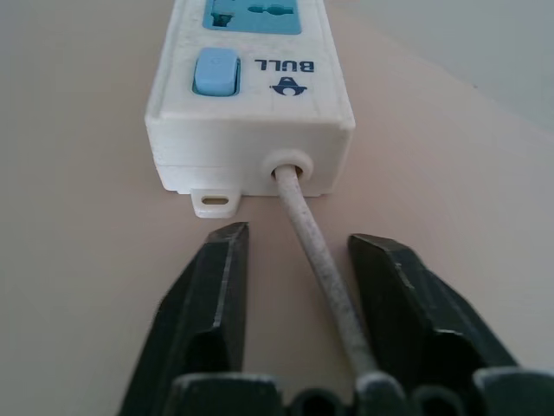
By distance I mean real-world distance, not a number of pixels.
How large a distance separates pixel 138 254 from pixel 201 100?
5.3 cm

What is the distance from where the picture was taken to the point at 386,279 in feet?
0.244

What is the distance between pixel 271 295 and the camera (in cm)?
10.5

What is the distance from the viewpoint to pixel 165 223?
0.118 meters

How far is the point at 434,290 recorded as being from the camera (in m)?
0.068

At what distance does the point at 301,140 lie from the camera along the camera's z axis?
3.85 inches

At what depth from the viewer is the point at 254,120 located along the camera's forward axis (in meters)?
0.092

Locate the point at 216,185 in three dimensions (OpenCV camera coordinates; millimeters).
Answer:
(-18, -7, 110)

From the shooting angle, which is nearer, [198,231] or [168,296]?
[168,296]

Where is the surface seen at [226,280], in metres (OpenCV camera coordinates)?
(-0.009, 0.014, 0.067)

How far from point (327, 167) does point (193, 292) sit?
6.0cm

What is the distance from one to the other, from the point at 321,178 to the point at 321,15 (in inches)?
2.57

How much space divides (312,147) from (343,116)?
12 millimetres

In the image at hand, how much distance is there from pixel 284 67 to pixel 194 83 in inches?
1.12

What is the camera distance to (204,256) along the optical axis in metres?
0.075

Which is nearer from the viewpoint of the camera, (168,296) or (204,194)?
(168,296)

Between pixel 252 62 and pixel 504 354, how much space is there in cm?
9.7

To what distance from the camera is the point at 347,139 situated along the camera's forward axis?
99mm

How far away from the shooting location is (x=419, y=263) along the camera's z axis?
74mm

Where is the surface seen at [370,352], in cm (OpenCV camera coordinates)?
(2.3, 3.3, 7.8)
